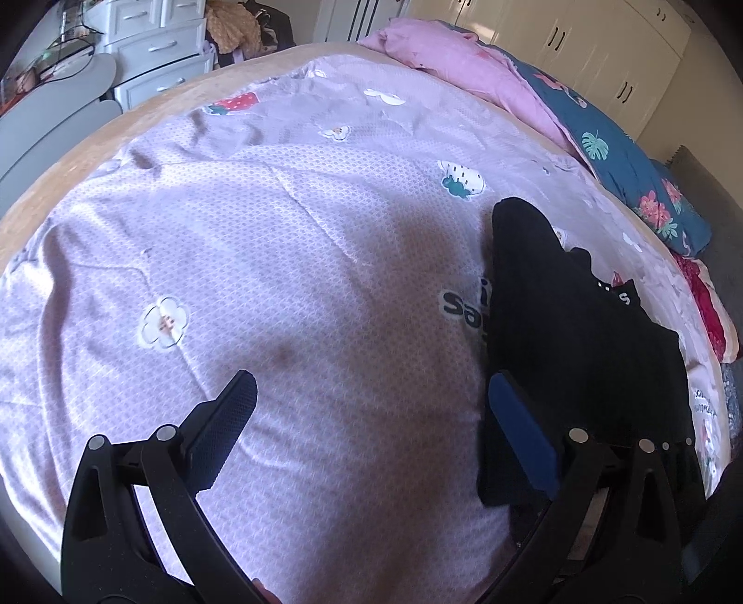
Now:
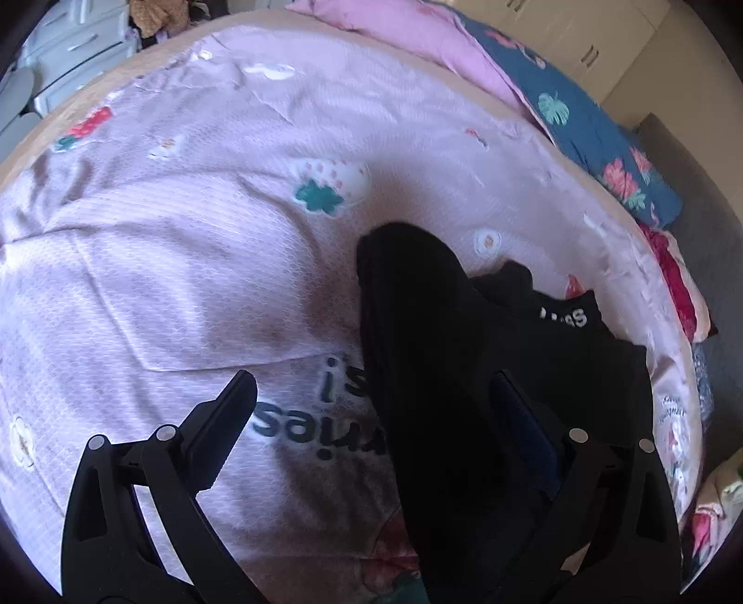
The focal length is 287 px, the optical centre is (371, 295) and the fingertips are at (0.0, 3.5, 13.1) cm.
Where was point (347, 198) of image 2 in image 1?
[472, 191]
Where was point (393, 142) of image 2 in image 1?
[487, 162]
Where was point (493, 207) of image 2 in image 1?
[556, 214]
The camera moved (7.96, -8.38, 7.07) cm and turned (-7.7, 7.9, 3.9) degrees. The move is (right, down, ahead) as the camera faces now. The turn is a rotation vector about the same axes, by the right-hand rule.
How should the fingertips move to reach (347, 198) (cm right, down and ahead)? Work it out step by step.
Match in image 1: (472, 191)
Lens distortion: too large to triangulate
Estimated depth ≈ 20.6 cm
Right of the camera ≈ -1.8 cm
Down from the camera ≈ -7.3 cm
From the fingertips = (right, down, depth) - fingertips = (-1.8, -7.3, 20.6) - (0.0, 3.5, 13.1) = (-1.8, -10.8, 7.5) cm
Between the fingers? no
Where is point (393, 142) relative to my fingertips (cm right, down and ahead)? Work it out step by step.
Match in image 1: (487, 162)
Lens distortion: too large to triangulate
Estimated depth ≈ 26.9 cm
Right of the camera ≈ 2.3 cm
Down from the camera ≈ -16.1 cm
From the fingertips = (right, down, depth) - fingertips = (2.3, -16.1, 26.9) - (0.0, 3.5, 13.1) = (2.3, -19.6, 13.8) cm
Between the fingers? no
